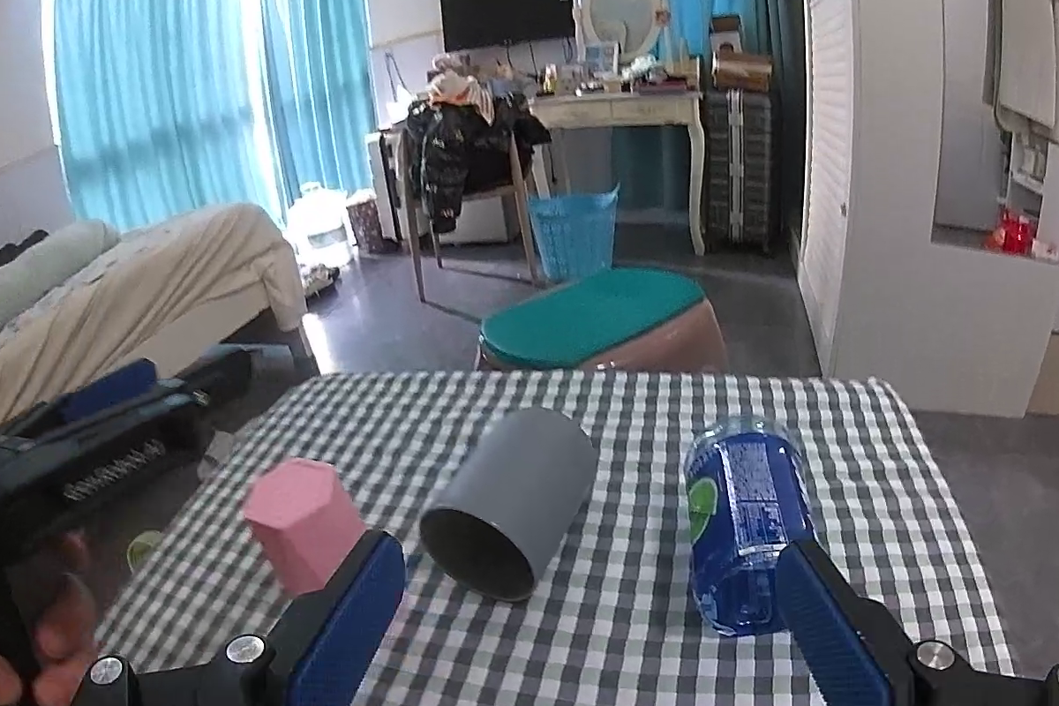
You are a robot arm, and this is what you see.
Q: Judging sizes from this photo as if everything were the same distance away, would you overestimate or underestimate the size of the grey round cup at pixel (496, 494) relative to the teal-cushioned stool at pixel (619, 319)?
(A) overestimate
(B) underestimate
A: (A) overestimate
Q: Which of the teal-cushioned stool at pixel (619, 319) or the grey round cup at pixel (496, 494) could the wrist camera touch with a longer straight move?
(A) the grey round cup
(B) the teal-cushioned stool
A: (B) the teal-cushioned stool
